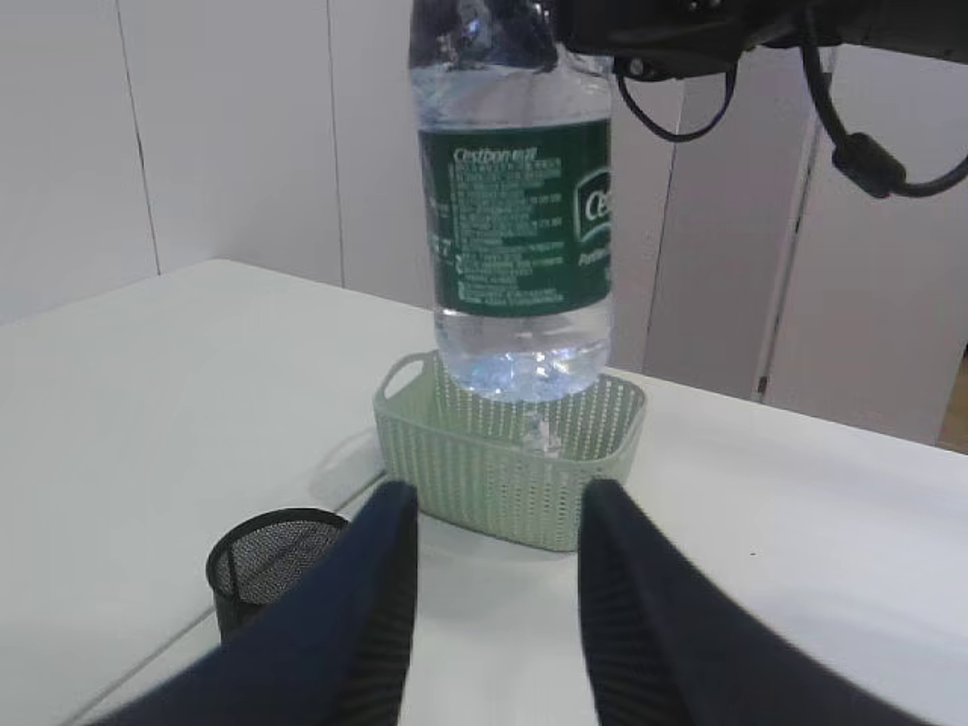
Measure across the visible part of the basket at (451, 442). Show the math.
True size ≈ 19.4 cm
Edges: (380, 436), (627, 468)
Size in the image = √((627 − 380)² + (468 − 436)²) = 249 px
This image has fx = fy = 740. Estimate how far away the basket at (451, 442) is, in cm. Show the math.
Distance from the camera = focal length × true size / size in the image = 740 × 19.4 / 249 = 57.7 cm
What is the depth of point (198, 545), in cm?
56.8
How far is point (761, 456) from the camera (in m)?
0.710
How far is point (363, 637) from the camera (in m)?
0.076
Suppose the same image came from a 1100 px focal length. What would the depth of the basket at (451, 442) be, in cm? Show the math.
Distance from the camera = focal length × true size / size in the image = 1100 × 19.4 / 249 = 85.7 cm
